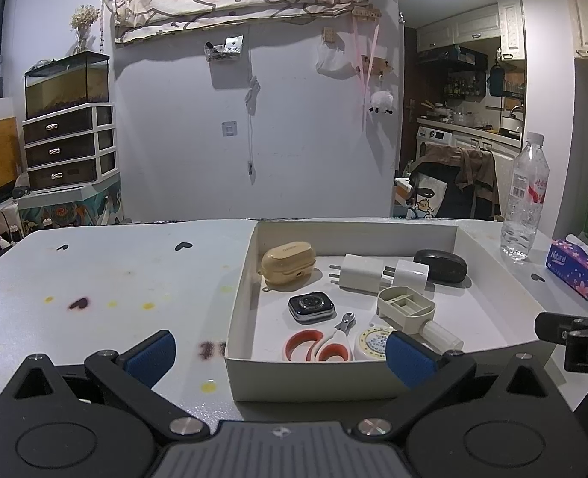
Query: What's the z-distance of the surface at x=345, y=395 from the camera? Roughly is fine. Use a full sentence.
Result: Looking through the camera, the surface at x=345, y=395 is about 8 inches away.
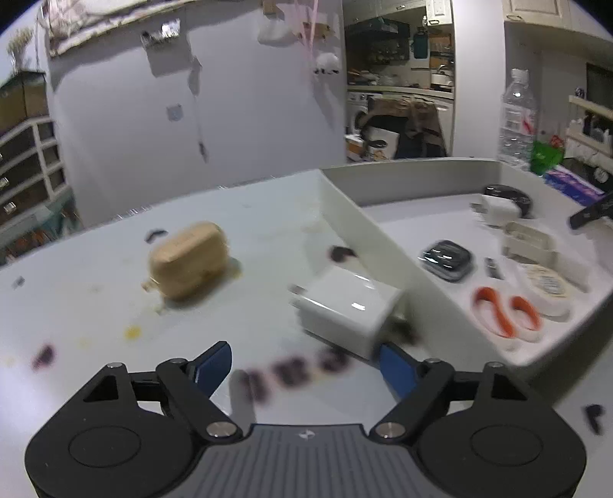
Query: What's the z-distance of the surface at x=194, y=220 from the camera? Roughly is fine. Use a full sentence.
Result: Looking through the camera, the surface at x=194, y=220 is about 13 inches away.
